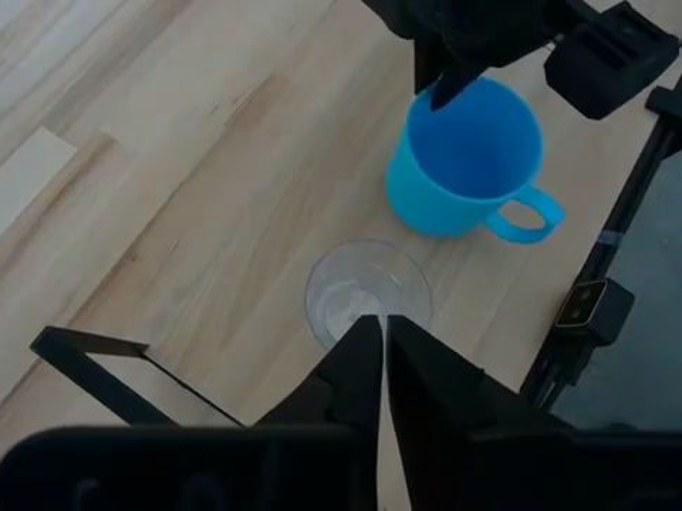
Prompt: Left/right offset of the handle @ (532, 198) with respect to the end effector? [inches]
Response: Right by 4.3 in

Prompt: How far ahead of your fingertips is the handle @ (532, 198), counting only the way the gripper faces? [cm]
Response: Approximately 18.9 cm

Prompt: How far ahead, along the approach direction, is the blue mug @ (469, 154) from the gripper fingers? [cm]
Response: Approximately 25.1 cm

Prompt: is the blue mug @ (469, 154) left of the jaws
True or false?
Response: False

